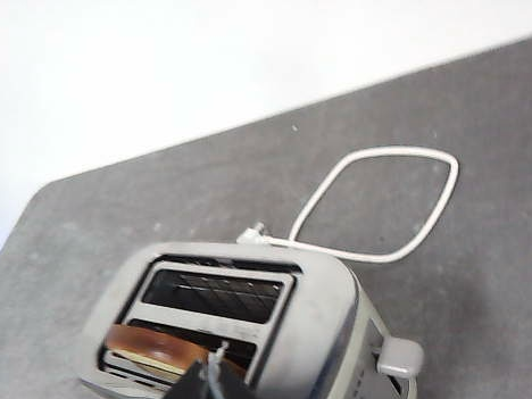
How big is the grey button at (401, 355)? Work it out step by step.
Real size ≈ 2.6 cm
Endpoints: (396, 376), (406, 338)
Apparent size = sqrt((406 - 396)^2 + (376 - 338)^2) = 39 px
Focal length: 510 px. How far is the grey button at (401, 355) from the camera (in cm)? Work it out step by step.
Distance from the camera = focal length * real size / apparent size = 510 * 2.6 / 39 = 34.0 cm
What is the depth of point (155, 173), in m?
0.906
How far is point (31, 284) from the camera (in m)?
0.909
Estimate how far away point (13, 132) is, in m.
1.014
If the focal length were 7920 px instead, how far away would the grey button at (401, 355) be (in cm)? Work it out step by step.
Distance from the camera = focal length * real size / apparent size = 7920 * 2.6 / 39 = 528.0 cm
